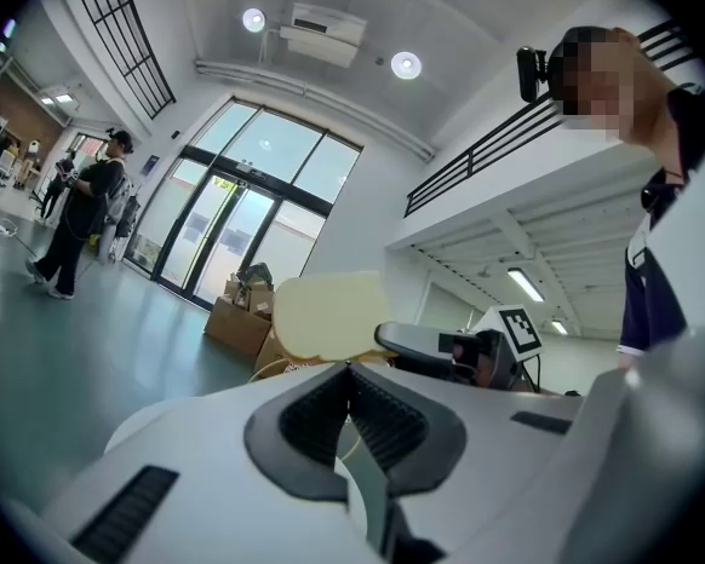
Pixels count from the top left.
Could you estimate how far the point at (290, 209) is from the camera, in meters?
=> Approximately 3.127 meters.
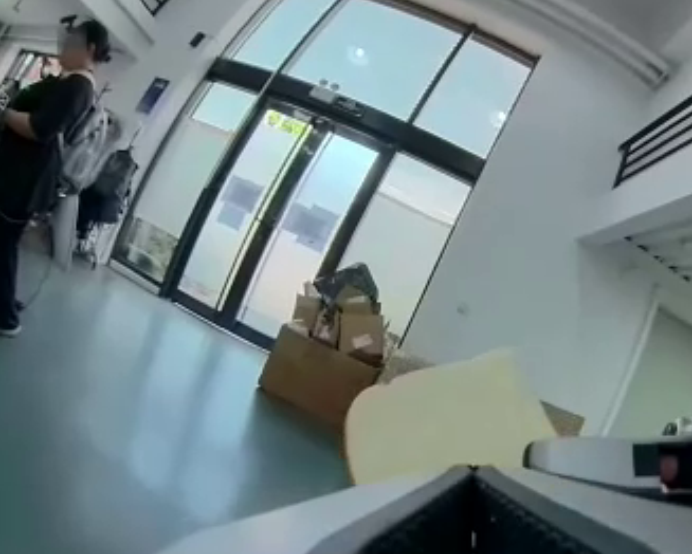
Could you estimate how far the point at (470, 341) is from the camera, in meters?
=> Approximately 2.670 meters.
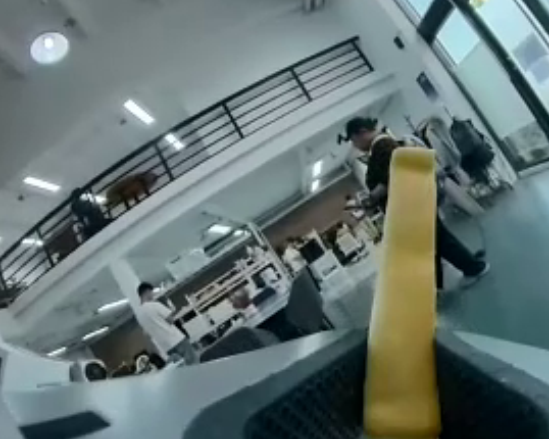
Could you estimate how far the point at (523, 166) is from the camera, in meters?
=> Approximately 3.189 meters.
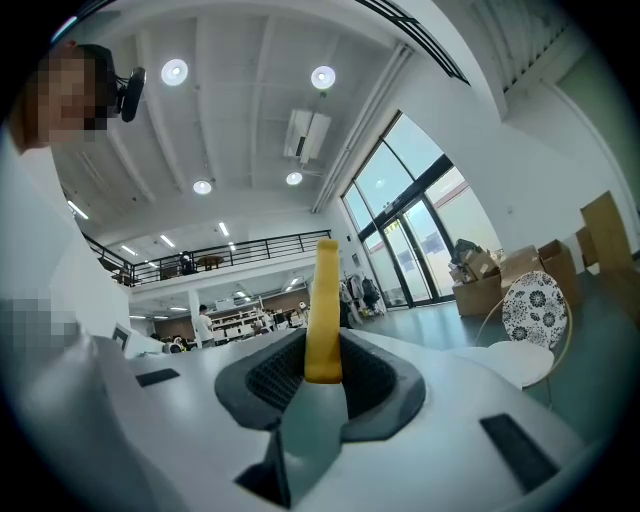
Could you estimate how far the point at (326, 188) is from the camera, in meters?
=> Approximately 5.248 meters.
